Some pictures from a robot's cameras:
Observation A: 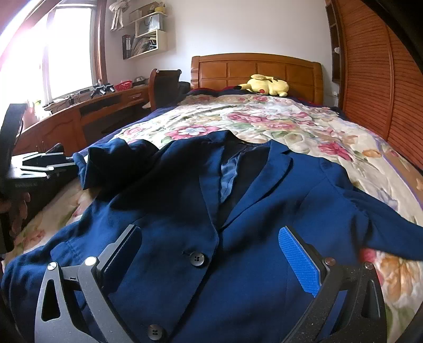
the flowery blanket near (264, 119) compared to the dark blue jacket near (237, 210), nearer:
the dark blue jacket
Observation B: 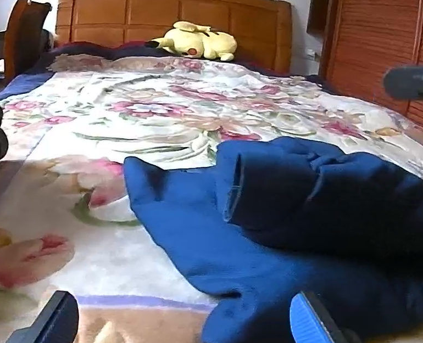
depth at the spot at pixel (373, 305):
184 mm
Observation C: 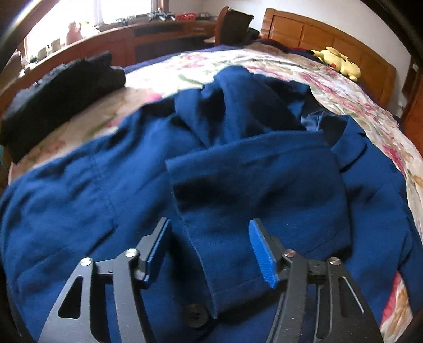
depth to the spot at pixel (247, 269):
91 mm
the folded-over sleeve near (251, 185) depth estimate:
120 mm
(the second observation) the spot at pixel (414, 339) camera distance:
202 mm
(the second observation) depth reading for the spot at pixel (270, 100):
1178 mm
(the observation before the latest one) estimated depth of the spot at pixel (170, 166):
473 mm
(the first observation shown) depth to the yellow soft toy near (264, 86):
1184 mm
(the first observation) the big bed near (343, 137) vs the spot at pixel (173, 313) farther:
the big bed near (343, 137)
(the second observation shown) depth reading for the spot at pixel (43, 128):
565 mm
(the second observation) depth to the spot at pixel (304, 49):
2132 mm
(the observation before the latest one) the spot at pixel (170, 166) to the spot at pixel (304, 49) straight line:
1977 mm
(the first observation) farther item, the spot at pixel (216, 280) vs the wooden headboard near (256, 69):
the wooden headboard near (256, 69)
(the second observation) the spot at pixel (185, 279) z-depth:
242 mm
